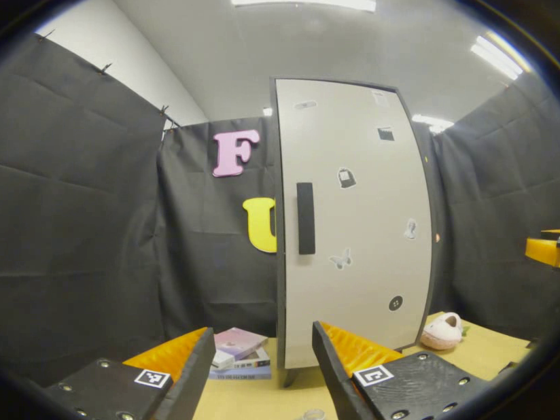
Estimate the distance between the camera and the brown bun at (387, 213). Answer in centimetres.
I can't see the brown bun here.

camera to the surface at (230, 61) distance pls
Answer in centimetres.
Around 191.3 cm

